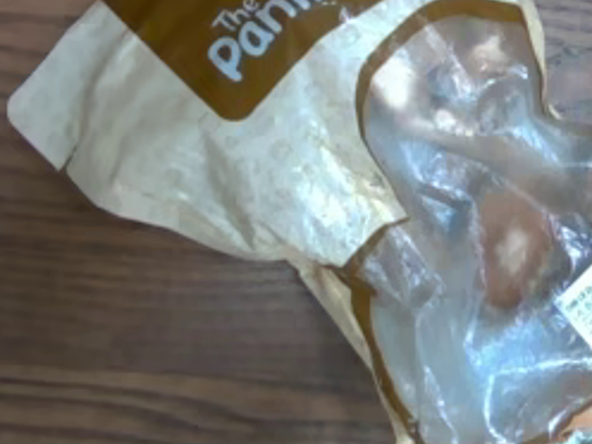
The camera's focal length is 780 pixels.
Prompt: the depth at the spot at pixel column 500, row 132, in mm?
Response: 229

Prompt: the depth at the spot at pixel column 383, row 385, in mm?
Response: 221

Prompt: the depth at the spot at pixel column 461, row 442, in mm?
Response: 217

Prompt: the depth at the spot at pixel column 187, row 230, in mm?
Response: 230

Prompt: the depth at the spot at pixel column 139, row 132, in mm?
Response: 218

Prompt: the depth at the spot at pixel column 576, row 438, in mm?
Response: 219

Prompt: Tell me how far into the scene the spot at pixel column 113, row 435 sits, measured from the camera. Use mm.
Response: 256

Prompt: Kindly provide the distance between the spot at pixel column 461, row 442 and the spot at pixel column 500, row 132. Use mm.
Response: 93

